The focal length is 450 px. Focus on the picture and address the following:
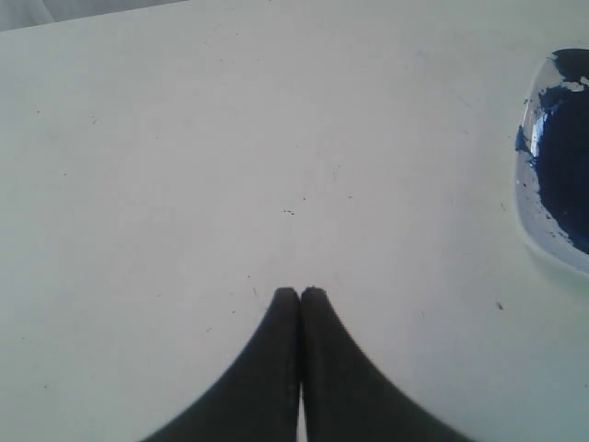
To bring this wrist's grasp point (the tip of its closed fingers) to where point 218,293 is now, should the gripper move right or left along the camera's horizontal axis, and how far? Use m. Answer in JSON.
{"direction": "left", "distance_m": 0.050}

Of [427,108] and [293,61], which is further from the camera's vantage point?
[293,61]

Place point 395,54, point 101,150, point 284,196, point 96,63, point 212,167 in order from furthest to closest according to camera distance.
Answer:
point 96,63 → point 395,54 → point 101,150 → point 212,167 → point 284,196

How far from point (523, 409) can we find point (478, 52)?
34.6 centimetres

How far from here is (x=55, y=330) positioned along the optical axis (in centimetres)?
29.0

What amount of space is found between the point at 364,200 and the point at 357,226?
25 millimetres

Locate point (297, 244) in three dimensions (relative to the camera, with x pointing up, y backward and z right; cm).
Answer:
(-2.9, -30.7, 0.3)

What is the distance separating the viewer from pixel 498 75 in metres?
0.417

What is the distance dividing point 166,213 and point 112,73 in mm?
268

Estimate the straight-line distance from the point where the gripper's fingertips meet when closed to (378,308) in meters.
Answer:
0.155

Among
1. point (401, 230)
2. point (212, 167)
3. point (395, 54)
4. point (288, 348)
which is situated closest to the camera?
point (288, 348)

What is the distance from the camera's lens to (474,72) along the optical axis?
1.398 feet

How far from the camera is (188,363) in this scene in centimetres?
25.9

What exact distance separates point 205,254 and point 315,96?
7.96 inches

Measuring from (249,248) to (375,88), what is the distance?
0.212 m

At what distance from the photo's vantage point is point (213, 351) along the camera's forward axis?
26.2cm

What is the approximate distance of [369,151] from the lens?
0.366 meters

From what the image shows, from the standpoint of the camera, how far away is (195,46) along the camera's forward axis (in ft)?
1.814

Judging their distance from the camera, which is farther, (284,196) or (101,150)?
(101,150)

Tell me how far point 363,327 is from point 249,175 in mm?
162

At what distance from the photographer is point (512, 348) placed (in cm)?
23.7

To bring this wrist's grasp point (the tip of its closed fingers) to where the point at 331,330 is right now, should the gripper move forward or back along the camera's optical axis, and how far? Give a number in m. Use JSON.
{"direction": "back", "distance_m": 0.027}

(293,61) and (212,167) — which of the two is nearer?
(212,167)

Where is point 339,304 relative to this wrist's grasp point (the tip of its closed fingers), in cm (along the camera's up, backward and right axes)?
(-2.9, -15.0, 2.5)

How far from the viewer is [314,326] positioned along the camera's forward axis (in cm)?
9.4

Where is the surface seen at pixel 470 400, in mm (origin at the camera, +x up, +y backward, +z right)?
(-96, -222, 86)

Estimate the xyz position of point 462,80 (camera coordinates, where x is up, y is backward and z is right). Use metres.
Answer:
(0.111, -0.419, 0.155)
